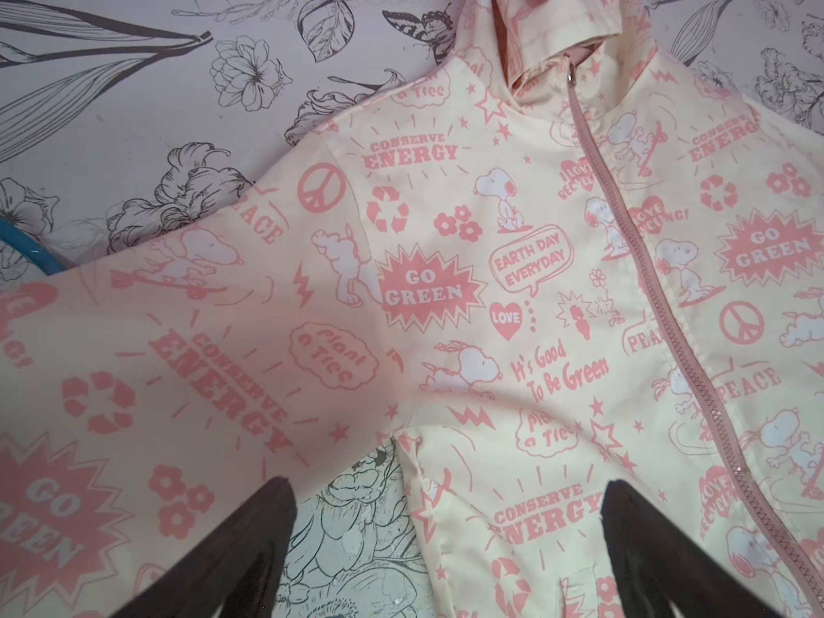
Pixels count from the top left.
What lateral offset separates the collar at pixel x=516, y=37 from the gripper's fingertips, in meters? Answer in JSON. Positive means right. Answer: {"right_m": 0.051}
How far away is the sleeve at pixel x=190, y=370 from the hand's fingertips, in meters? Answer in JSON. Answer: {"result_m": 0.134}
The zipper at pixel x=771, y=524 — how far ahead of the fingertips along the approach axis, in meters? Answer in JSON. Answer: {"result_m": 0.087}
How much further along its pointing direction must the tool tip go to reach the level of the collar at pixel x=516, y=37, in meters? Answer in JSON. Answer: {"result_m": 0.269}
Which way to the zipper at pixel x=771, y=524 from the tool tip, left or right? Answer in JSON. Answer: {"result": "right"}
